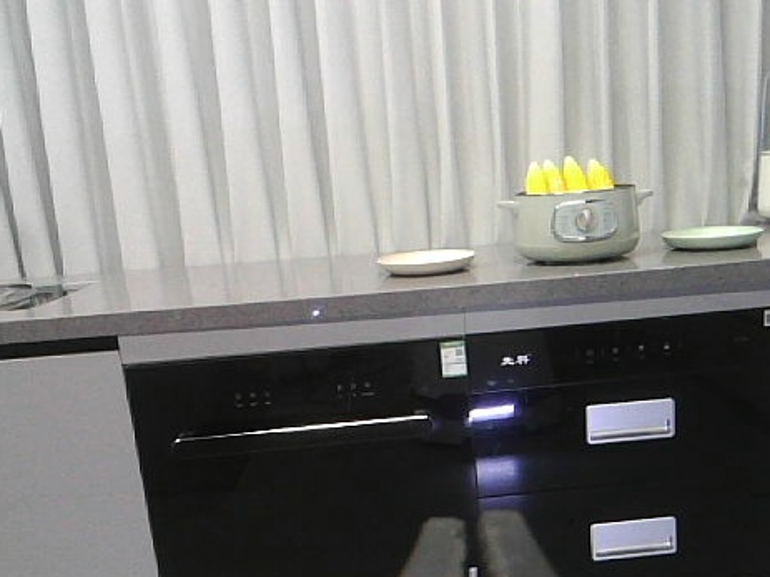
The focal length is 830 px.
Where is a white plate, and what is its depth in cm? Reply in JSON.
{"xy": [423, 261], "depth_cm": 165.4}
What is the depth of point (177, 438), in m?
1.45
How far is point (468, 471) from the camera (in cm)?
151.7
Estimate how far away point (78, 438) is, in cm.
142.5
